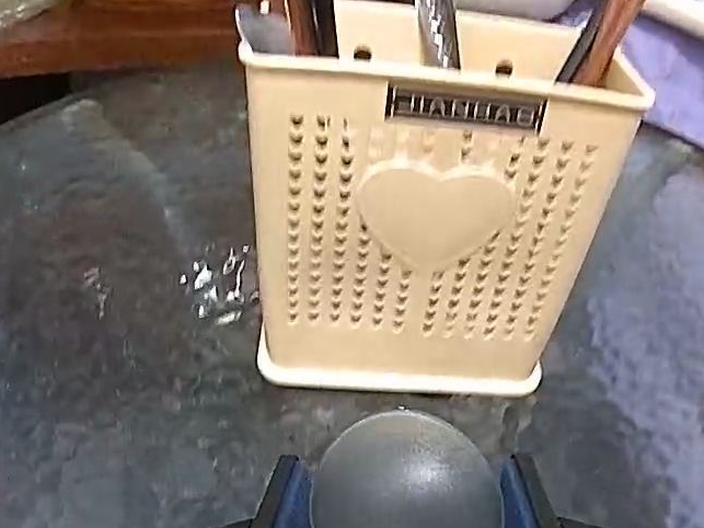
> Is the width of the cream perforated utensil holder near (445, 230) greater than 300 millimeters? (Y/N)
N.
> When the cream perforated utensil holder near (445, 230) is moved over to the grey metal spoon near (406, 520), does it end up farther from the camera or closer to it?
Closer.
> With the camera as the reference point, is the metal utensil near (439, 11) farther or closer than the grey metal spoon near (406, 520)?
Farther.
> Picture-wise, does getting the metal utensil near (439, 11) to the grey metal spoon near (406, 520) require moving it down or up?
Down.
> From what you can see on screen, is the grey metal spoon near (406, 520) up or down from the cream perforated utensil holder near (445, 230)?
Down.
